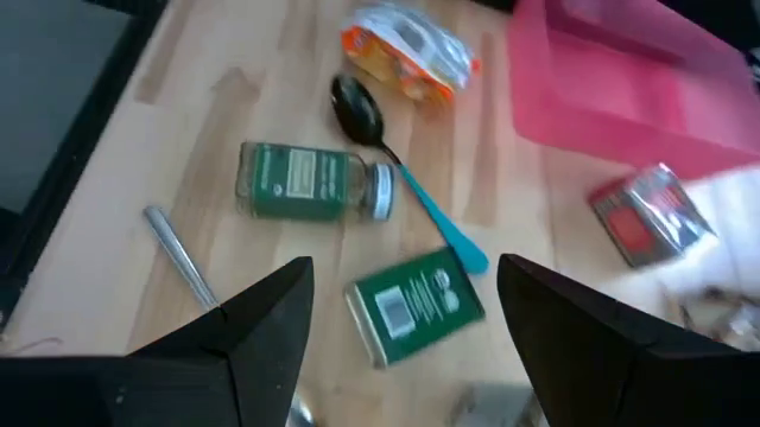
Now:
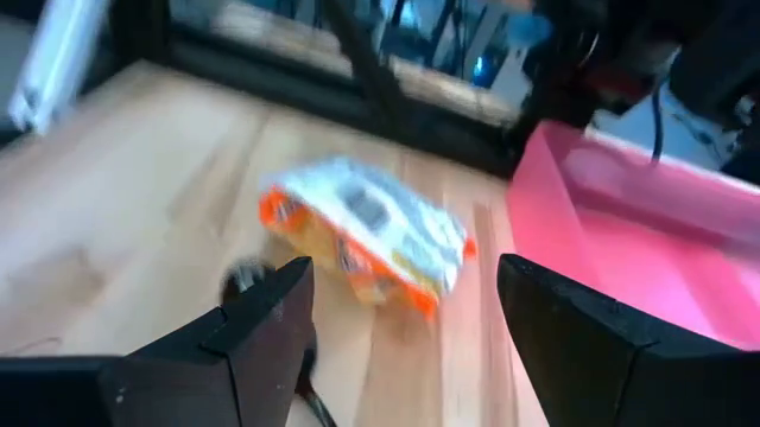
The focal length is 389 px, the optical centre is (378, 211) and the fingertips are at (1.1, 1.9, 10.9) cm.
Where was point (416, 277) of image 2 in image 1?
[442, 80]
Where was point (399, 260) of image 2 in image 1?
[432, 70]
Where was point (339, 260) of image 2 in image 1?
[393, 72]
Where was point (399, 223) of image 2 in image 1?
[431, 47]
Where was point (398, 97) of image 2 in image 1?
out of view
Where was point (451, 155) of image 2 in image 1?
out of view
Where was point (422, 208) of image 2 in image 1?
[443, 36]
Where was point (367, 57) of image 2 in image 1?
out of view
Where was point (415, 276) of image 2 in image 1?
[441, 80]
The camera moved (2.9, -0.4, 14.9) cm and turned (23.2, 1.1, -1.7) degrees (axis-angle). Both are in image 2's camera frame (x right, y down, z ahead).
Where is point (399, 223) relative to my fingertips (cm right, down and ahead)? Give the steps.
Same point in image 1: (431, 47)
Lens distortion: small
Without the rotation = (431, 47) rotated by (-23.2, -1.1, 1.7) degrees = (422, 215)
Parallax in x = 422 - 399 = 23 px
Pixels from centre = 422 - 378 = 44 px
Depth = (focal length * move right - pixels from centre * move ahead) / parallax = (389 * 2.9 - 44 * 14.9) / 23 = (1128.1 - 655.6) / 23 = 472.5 / 23 = 20.5 cm
Right of the camera = (x - centre x) * depth / focal length = (399 - 378) * 20.5 / 389 = 1.1 cm
Down from the camera = (y - centre y) * depth / focal length = (223 - 211) * 20.5 / 389 = 0.6 cm
From the fingertips = (right, down, depth) - fingertips = (1.1, 0.6, 20.5) - (1.1, 1.9, 10.9) = (0.0, -1.3, 9.6) cm
Would the fingertips close on that exact spot? no
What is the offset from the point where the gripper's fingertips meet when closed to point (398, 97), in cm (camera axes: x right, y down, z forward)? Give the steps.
Same point in image 1: out of view, so can't triangulate
Depth by eye ~ 32.2 cm
Right of the camera = (x - centre x) * depth / focal length = (398 - 378) * 32.2 / 389 = 1.7 cm
Down from the camera = (y - centre y) * depth / focal length = (97 - 211) * 32.2 / 389 = -9.4 cm
From the fingertips = (right, down, depth) - fingertips = (1.7, -9.4, 32.2) - (1.1, 1.9, 10.9) = (0.6, -11.3, 21.3) cm
Would the fingertips close on that exact spot? no
